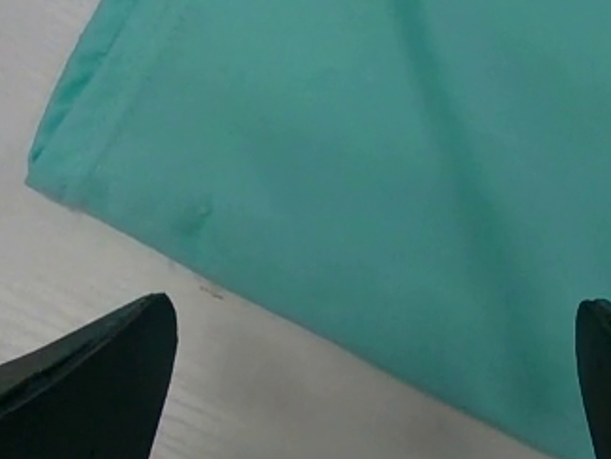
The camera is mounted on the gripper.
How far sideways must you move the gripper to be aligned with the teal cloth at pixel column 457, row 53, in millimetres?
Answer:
21 mm right
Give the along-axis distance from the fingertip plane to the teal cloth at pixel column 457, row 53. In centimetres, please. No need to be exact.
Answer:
approx. 12 cm
